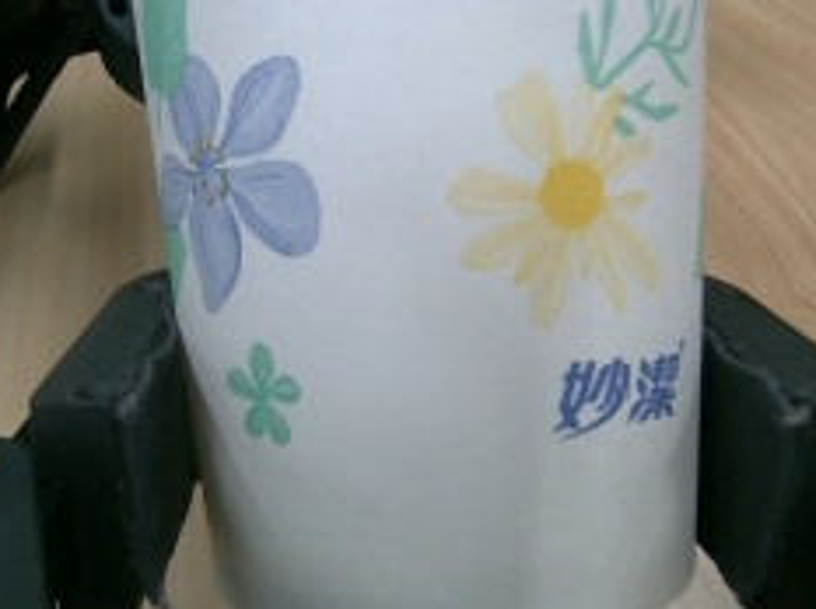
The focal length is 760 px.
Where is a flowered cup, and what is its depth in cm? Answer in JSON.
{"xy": [425, 22], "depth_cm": 5.9}
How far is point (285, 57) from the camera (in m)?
0.061
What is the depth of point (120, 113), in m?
0.419
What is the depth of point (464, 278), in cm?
6.3
